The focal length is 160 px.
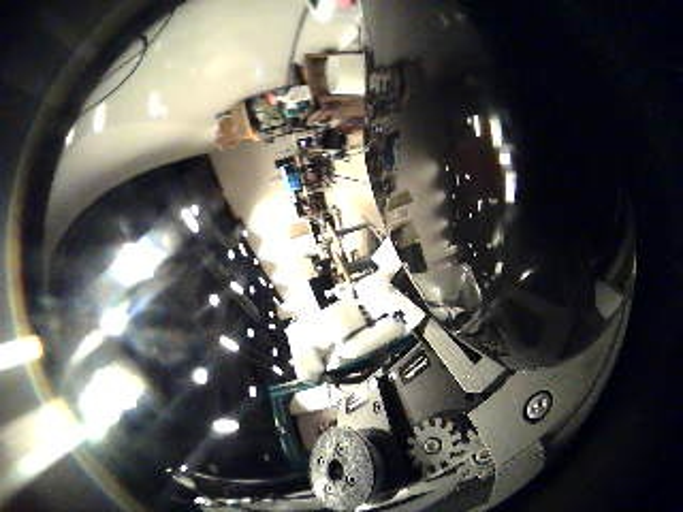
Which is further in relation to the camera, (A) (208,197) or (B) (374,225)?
(A) (208,197)

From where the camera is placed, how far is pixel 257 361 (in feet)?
12.62

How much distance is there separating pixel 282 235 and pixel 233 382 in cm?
476.0

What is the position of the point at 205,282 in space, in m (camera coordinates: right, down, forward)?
(-3.190, 0.720, 3.153)

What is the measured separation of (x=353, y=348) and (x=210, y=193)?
564.1 cm

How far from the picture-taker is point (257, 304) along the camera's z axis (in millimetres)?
5277

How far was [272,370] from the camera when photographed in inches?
169.76

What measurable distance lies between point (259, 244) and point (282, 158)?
3.23 meters

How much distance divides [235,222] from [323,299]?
4.80 meters

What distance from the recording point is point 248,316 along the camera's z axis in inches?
174.31

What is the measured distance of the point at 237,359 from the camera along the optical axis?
10.563ft

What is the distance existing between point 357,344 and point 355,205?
9.761 feet

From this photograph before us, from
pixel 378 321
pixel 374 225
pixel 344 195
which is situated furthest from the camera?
pixel 344 195

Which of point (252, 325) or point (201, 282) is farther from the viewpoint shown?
point (252, 325)

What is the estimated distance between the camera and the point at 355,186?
2810 millimetres

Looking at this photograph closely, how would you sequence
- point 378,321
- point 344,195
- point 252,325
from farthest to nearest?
point 252,325 > point 344,195 > point 378,321

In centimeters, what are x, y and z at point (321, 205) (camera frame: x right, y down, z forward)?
(-55.8, -146.7, 493.5)

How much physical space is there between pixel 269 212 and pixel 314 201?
1603mm

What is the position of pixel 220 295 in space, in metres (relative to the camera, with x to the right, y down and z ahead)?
(-3.067, 1.113, 3.544)

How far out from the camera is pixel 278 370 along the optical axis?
443.8 cm

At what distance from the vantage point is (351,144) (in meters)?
2.33

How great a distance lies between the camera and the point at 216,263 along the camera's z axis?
12.188ft
